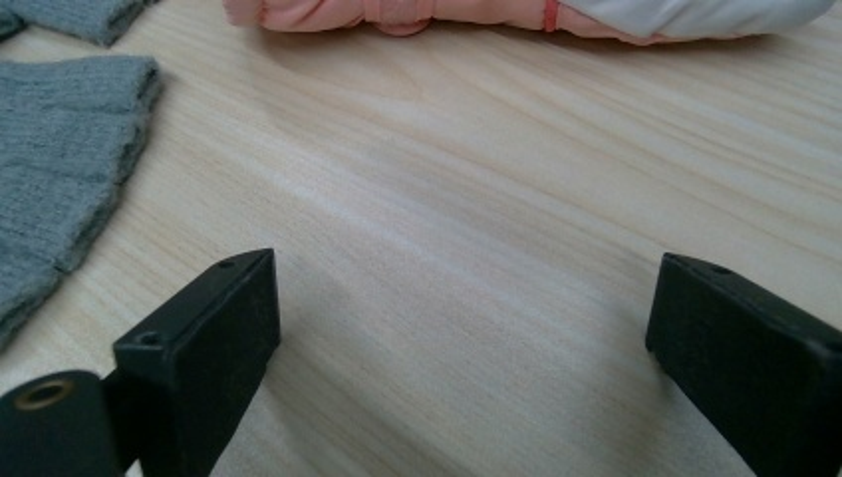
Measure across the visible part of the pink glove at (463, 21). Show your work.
Physical size ≈ 17.4 cm
Edge pixels: (231, 21), (809, 21)
Size in the image = 809 - 231 = 578 px
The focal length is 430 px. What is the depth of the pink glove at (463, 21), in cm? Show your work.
Depth = focal length * physical size / size in the image = 430 * 17.4 / 578 = 12.9 cm
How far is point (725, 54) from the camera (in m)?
0.144
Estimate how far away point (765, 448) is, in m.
0.061
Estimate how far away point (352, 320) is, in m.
0.102
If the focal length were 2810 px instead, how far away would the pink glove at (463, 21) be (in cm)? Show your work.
Depth = focal length * physical size / size in the image = 2810 * 17.4 / 578 = 84.6 cm
